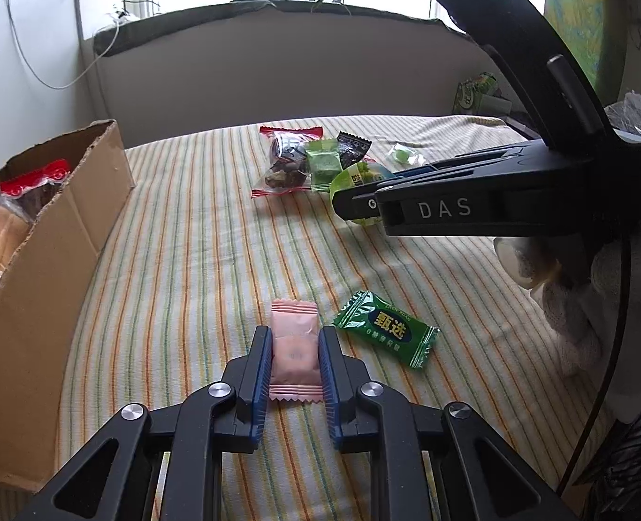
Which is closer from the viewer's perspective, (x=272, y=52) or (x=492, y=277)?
(x=492, y=277)

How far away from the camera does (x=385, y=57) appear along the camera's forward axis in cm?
65.7

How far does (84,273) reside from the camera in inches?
5.08

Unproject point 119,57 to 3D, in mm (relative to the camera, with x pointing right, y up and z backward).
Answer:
(-458, 485, -428)

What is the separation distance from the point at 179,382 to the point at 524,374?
0.171 meters

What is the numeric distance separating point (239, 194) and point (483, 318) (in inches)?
7.24

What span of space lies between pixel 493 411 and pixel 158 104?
2.633ft

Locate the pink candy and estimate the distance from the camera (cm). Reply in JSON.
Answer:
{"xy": [294, 350], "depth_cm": 11.7}

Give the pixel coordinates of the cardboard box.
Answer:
[42,277]

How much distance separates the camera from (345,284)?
151 millimetres

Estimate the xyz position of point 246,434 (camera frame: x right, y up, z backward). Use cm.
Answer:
(-1.9, -4.6, -6.4)

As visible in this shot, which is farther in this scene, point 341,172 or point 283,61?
point 283,61

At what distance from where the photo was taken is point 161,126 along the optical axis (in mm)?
602

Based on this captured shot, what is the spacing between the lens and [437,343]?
0.428 ft

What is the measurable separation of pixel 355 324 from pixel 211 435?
85 millimetres

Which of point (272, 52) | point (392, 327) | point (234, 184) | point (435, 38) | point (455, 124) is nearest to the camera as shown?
point (392, 327)

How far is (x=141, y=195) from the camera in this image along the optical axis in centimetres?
20.2

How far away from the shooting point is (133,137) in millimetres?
589

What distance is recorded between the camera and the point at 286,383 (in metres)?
0.110
